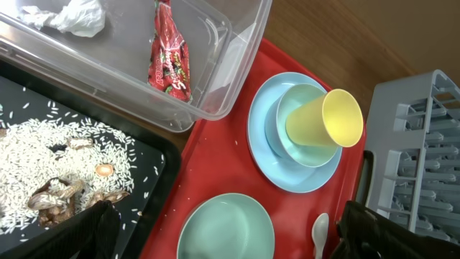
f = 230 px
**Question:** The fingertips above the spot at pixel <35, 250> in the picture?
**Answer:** yes

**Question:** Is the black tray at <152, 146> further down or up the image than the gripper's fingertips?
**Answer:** up

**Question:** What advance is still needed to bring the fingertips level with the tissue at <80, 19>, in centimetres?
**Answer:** approximately 19.7 centimetres

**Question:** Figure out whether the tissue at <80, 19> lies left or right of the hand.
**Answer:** left

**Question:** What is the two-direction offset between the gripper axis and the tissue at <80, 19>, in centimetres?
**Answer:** left by 15.6 centimetres; up by 7.0 centimetres

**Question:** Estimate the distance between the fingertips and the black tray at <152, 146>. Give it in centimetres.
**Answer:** approximately 21.1 centimetres

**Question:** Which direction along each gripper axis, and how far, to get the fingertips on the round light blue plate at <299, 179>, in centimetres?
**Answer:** right by 10.9 centimetres; down by 15.9 centimetres; forward by 22.5 centimetres

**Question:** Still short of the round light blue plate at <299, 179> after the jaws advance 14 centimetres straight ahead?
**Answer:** yes

